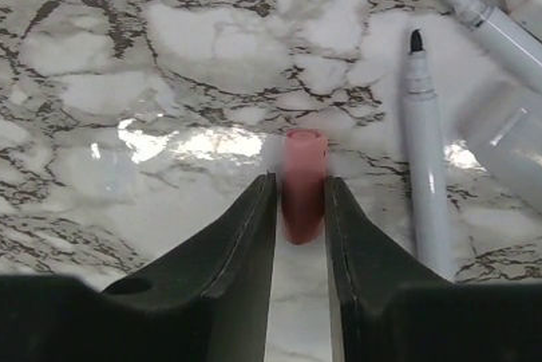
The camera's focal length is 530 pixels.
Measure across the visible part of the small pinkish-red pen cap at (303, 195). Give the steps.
Actual span ~ 3.4 cm
Edge pixels: (301, 243), (307, 129)
Span in pixels = sqrt((307 - 301)**2 + (243 - 129)**2) = 114 px
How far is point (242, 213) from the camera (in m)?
0.113
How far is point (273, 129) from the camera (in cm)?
14.8
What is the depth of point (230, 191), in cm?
15.5
